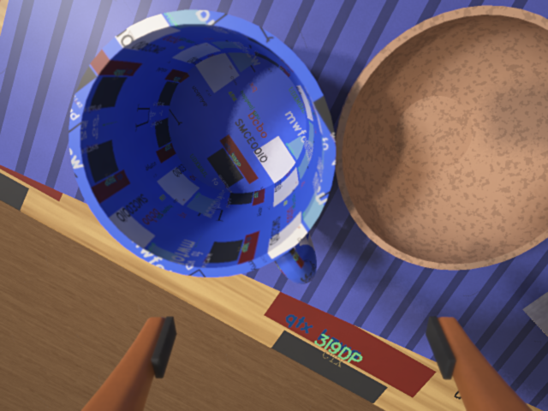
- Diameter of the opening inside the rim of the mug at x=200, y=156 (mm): 85
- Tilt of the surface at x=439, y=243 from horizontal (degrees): 68
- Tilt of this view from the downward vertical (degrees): 18
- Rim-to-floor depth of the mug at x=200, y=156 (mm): 89
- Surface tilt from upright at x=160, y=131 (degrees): 5
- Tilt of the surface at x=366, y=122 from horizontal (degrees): 45
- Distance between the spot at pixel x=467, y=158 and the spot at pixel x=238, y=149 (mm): 129
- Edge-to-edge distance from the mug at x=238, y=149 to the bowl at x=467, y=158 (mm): 5
